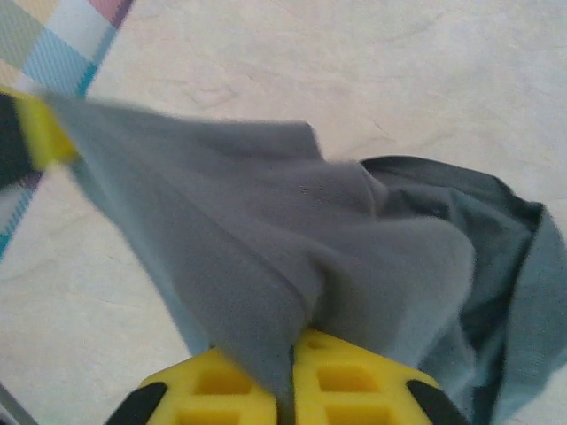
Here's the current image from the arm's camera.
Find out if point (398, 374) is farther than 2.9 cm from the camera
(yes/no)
Yes.
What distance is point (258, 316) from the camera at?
Approx. 7.4 cm.
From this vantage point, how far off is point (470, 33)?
Approx. 33.8 cm.
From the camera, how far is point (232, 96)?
Approx. 44.6 cm.
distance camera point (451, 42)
Approx. 34.4 cm.
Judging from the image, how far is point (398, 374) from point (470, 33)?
Approx. 38.1 cm.
